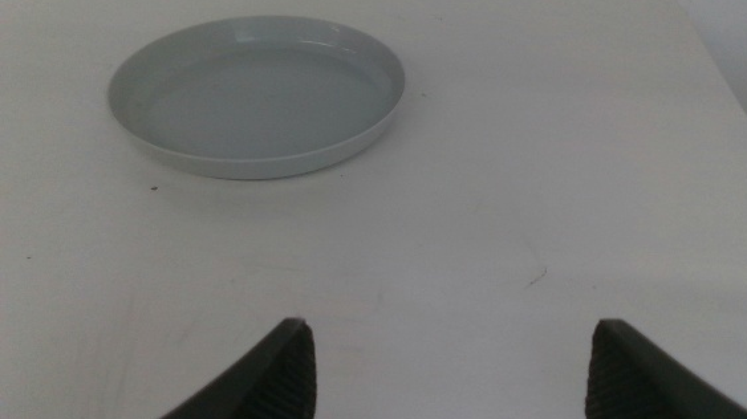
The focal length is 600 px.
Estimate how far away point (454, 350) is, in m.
0.27
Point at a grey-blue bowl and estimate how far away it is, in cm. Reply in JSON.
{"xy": [255, 93], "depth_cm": 41.2}
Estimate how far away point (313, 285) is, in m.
0.29
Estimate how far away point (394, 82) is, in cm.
41.2
